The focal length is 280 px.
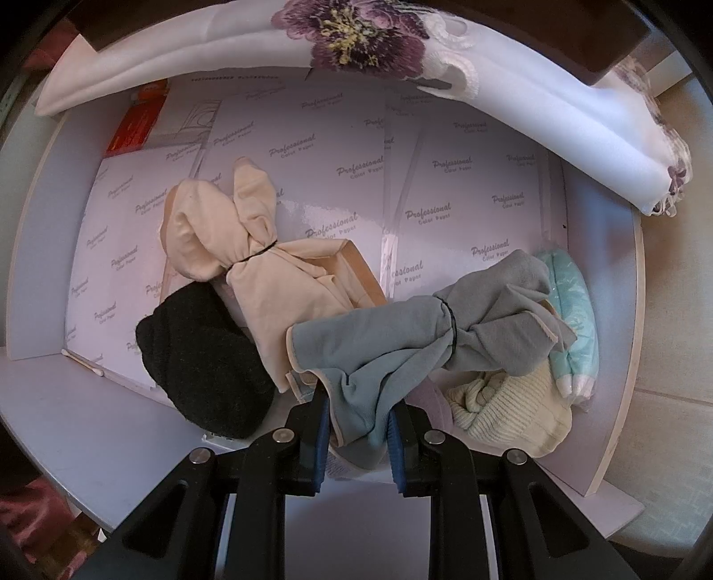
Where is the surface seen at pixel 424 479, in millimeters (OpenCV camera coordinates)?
(20, 47, 61)

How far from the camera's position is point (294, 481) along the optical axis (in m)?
0.065

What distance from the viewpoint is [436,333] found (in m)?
0.119

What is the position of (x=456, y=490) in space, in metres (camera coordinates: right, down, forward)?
(0.026, 0.047, 0.053)

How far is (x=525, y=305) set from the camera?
0.359 feet

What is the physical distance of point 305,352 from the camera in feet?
0.376

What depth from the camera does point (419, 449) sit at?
72mm

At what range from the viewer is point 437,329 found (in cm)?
11.9

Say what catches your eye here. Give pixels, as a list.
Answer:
- white paper packs [311, 147]

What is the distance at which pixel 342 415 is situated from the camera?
10.4 centimetres

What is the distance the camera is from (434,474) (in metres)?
0.062
